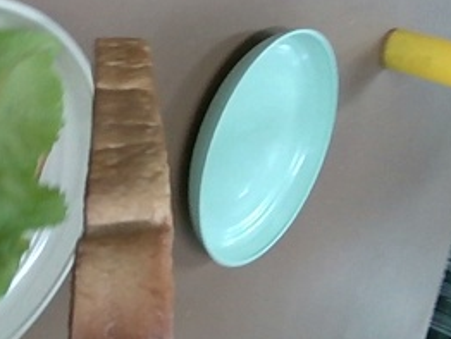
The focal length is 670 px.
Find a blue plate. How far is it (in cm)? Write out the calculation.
Position in the image: (267, 128)
Endpoints: (221, 264), (300, 29)
Size in pixels = √((300 − 221)² + (264 − 29)²) = 248 px
True size ≈ 19.7 cm
Depth = focal length × true size ÷ size in pixels = 670 × 19.7 ÷ 248 = 53.2 cm
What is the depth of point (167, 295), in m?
0.127
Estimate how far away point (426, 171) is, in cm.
105.6
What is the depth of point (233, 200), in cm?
55.3
